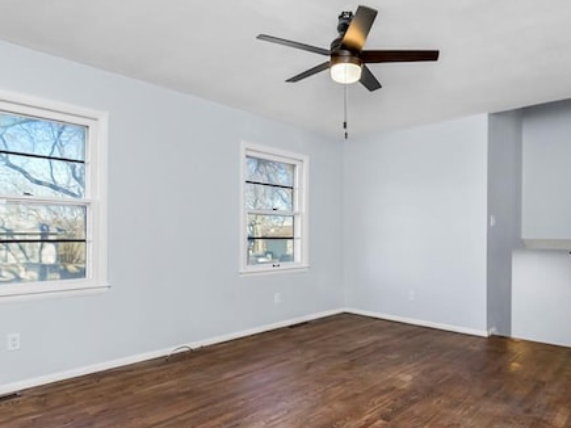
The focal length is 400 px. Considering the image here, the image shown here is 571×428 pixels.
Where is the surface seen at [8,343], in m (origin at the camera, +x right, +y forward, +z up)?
(-2.06, 3.25, -0.99)

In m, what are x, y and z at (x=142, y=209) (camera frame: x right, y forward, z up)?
(-1.33, 3.99, 0.03)

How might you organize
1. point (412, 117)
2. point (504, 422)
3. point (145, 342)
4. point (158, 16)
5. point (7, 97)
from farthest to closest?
point (412, 117), point (145, 342), point (7, 97), point (158, 16), point (504, 422)

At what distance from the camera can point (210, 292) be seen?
4.43 metres

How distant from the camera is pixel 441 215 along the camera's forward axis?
4.87 m

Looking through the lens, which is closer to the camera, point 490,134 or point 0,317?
point 0,317

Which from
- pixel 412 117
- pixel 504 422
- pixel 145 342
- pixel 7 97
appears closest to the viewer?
pixel 504 422

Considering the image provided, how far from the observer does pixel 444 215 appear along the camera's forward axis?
4.84 metres

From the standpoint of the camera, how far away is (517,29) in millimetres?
2582

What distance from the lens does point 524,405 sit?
2.59 metres

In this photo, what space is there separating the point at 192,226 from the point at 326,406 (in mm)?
2352

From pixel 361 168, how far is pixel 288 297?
7.13 ft

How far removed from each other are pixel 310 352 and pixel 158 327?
152 cm

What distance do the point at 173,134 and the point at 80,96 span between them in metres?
0.84

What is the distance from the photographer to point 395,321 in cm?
523

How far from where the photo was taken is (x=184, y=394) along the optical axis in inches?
122

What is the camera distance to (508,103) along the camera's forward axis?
4.05 meters

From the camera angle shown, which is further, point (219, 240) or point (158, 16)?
point (219, 240)

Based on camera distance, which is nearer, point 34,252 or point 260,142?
point 34,252

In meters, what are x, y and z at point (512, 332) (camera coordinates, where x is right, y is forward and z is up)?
(2.92, 4.70, -1.53)

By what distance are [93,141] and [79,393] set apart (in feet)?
6.85

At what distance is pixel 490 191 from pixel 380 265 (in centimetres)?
180

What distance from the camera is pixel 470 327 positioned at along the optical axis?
14.7ft
